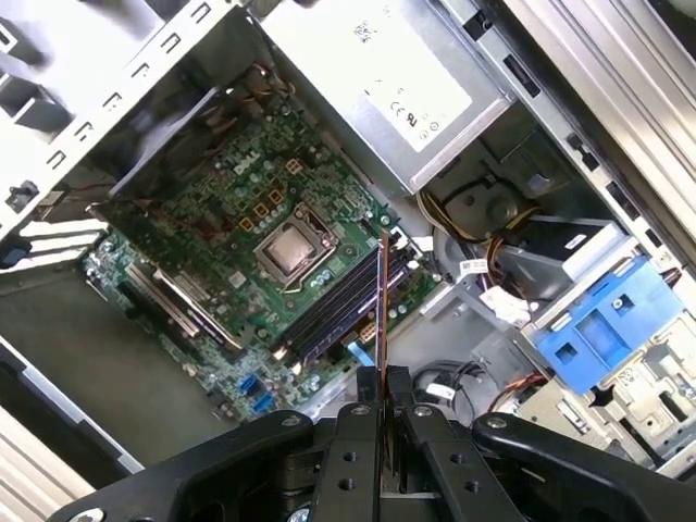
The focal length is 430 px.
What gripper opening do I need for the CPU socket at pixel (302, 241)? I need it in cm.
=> 6.7 cm or so.
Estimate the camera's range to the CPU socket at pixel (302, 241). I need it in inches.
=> Its depth is about 15.4 in.
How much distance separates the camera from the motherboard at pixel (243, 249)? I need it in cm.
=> 39.7 cm from the camera.
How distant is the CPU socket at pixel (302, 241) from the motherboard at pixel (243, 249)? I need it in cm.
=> It's about 5.7 cm.
